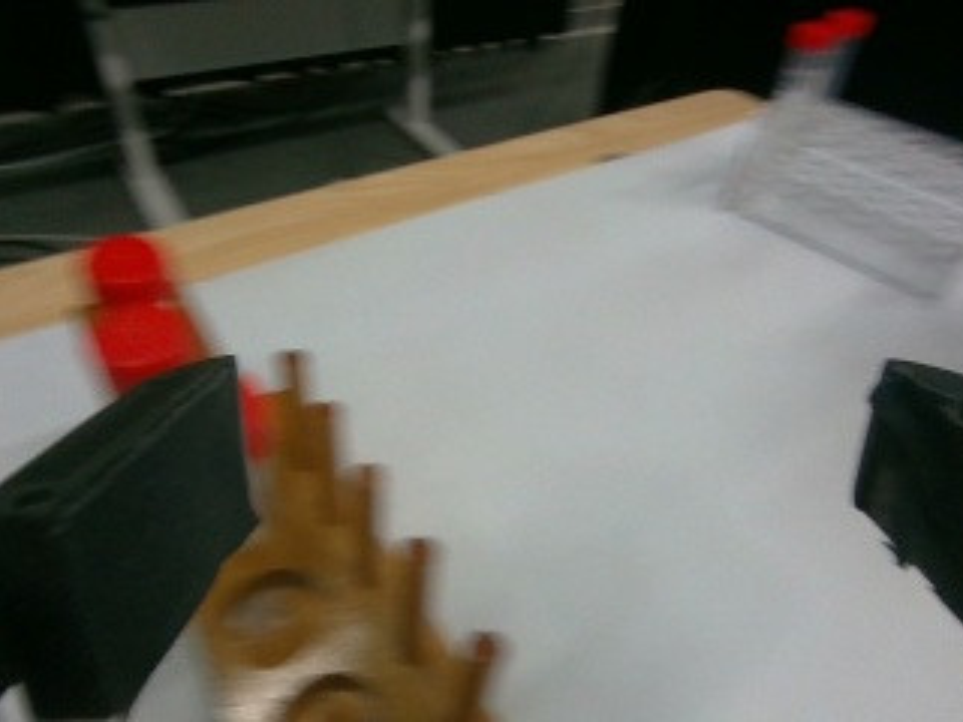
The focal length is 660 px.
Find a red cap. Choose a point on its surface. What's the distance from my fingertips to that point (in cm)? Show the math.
Where the fingertips would meet: pixel (546, 405), depth ≈ 11.4 cm
Red cap: pixel (124, 260), depth ≈ 16.0 cm
Ahead = object depth − fingertip depth = 16.0 − 11.4 = 4.6 cm
Right of the fingertips ≈ -9.9 cm
Down from the fingertips ≈ -3.3 cm
Straight-line distance = √(ahead² + right² + down²) = √(4.6² + (-9.9)² + (-3.3)²) = 11.4 cm
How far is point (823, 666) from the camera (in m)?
0.237
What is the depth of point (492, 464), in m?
0.292
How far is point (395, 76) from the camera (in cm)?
220.3
